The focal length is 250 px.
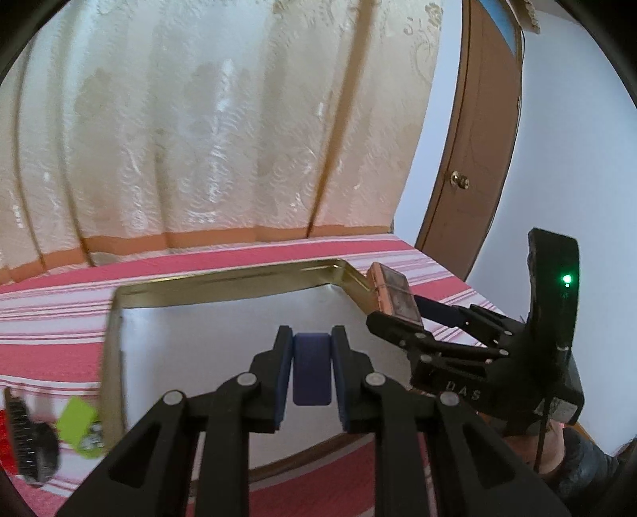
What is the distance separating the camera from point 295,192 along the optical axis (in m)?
0.419

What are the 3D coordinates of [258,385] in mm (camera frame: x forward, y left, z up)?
(77, 19, -40)

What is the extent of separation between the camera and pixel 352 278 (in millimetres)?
320

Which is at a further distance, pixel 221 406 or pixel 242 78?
pixel 242 78

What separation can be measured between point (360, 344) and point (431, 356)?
0.473 feet

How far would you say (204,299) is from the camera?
26.1cm

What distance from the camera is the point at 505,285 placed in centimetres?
121.1

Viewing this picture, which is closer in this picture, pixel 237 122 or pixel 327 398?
pixel 327 398

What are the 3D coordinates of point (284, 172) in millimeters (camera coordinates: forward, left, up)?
(390, 47, 171)

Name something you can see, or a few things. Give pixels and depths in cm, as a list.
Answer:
- lighter [391, 296]: 19.6 cm
- small purple block [311, 368]: 10.8 cm
- brass knob [460, 181]: 73.5 cm
- metal tray [222, 314]: 25.9 cm

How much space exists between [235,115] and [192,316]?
27.3 cm

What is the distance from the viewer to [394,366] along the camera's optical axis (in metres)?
0.238

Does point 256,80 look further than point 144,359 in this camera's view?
Yes

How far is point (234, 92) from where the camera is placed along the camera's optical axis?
25.8 centimetres

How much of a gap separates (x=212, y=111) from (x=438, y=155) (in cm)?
69.3

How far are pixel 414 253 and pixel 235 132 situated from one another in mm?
463

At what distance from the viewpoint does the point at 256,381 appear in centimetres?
7.8

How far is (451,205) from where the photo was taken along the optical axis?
82.8cm
